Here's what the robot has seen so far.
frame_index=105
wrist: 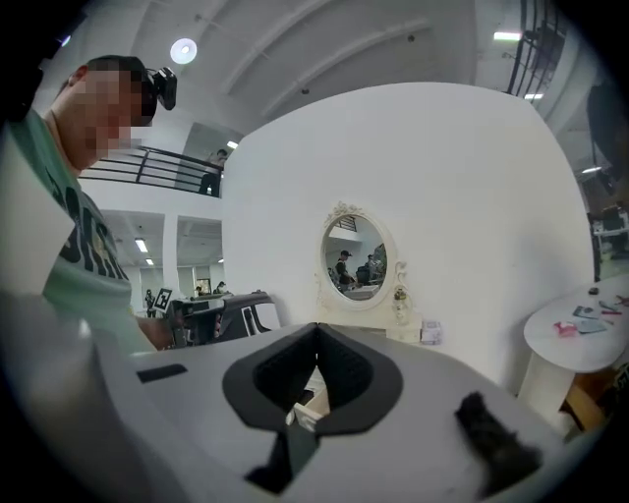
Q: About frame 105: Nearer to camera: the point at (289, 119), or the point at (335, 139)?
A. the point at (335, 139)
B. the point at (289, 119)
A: A
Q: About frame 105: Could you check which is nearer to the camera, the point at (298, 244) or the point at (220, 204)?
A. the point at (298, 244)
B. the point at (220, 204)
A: A
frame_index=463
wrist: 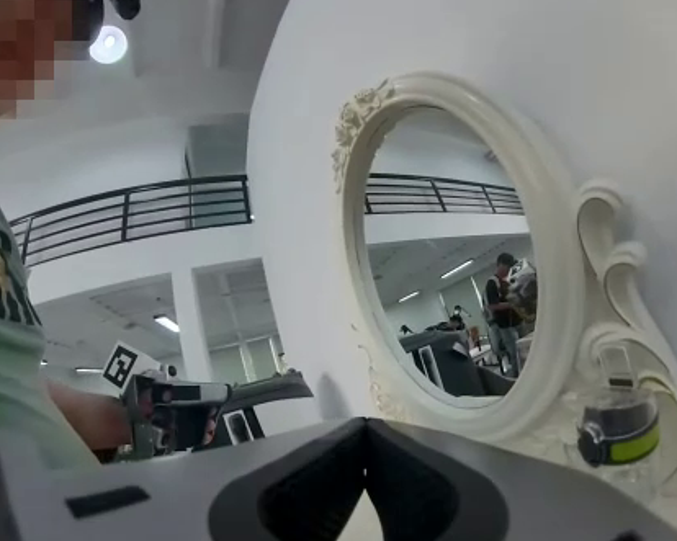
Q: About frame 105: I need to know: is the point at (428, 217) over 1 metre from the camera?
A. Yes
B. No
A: B
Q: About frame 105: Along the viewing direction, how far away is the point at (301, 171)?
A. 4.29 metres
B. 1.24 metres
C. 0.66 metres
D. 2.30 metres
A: B
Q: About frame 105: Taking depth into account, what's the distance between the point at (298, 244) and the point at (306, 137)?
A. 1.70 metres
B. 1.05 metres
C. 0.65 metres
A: B
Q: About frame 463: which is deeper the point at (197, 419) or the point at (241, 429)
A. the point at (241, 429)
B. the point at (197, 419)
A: A
